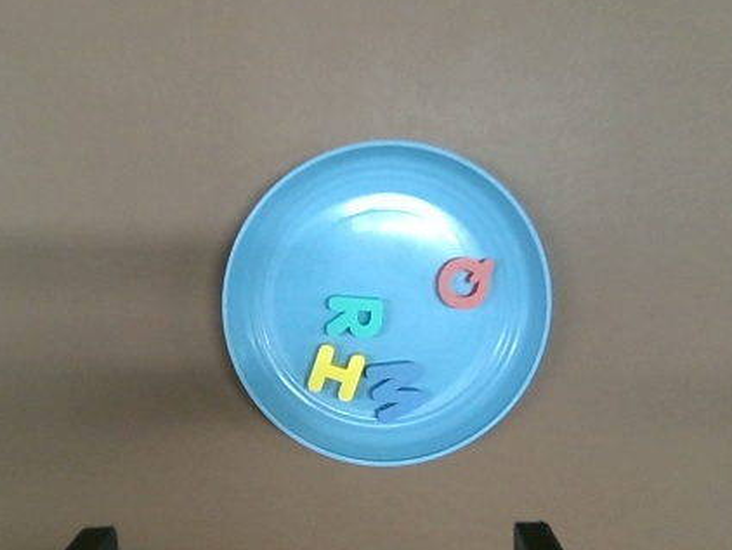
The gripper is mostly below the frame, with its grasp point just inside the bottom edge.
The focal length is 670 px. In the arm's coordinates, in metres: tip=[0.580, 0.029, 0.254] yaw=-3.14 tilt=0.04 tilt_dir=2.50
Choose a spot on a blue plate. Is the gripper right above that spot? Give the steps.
Blue plate: pixel (387, 285)
Going straight down, the gripper lands at: (327, 328)
Offset right in the picture: about 0.037 m
Offset up in the picture: about 0.026 m
Picture right, in the arm's axes = (cos(yaw), sin(yaw)) = (cos(-3.14), sin(-3.14)) = (-1.000, -0.002)
Picture up, in the arm's axes = (-sin(yaw), cos(yaw)) = (0.002, -1.000)
Move = offset right * picture right + offset up * picture up = 0.037 * (-1.000, -0.002) + 0.026 * (0.002, -1.000) = (-0.037, -0.026) m
Target = tip + move = (0.580, 0.029) + (-0.037, -0.026) = (0.543, 0.003) m
Length of the move = sqrt((-0.037)^2 + (-0.026)^2) = 0.045 m
Lined up (within 0.02 m)? 0.045 >= 0.02, so no
